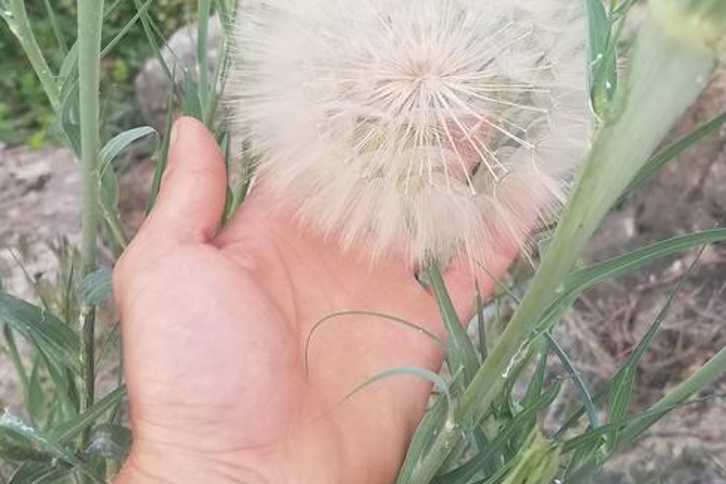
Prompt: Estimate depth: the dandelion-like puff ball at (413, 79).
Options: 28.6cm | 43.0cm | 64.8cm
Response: 43.0cm

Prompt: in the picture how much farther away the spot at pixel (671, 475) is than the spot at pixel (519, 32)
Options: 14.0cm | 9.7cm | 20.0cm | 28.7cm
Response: 20.0cm

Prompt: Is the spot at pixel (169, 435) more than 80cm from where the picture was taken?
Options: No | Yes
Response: No

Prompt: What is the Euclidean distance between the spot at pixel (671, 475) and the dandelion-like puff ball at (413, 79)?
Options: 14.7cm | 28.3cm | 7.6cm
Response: 28.3cm

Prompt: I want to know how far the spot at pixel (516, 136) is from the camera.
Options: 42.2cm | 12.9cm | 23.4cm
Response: 42.2cm

